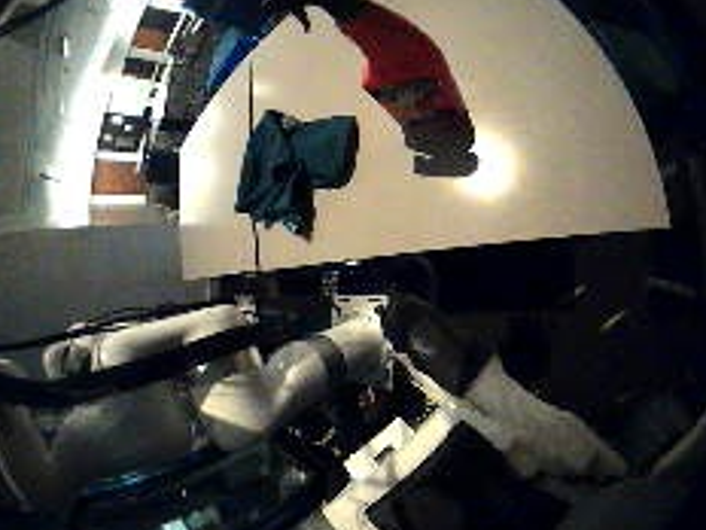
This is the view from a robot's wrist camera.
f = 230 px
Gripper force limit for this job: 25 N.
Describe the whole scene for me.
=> A crumpled teal cloth lies on a pale tabletop, with a red, dark-ended item reaching in from the top and a bright patch of glare beside it. Below the table are pale robot arm parts and black cables in a dim area. Shelving and a bright strip of light are visible on the left.
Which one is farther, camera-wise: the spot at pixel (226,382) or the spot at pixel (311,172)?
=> The spot at pixel (311,172).
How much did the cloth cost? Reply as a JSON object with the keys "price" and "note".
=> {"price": null, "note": "The photo can't show what the cloth cost."}
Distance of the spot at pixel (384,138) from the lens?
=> 36.9 cm.
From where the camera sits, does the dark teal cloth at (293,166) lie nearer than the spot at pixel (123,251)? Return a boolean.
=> True
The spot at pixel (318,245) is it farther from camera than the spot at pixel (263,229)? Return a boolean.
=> False
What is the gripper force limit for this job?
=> 25 N
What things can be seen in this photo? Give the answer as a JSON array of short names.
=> ["pale table", "dark teal cloth", "red item with a dark end", "white and grey robot arm parts", "black cables", "shelving in the background"]
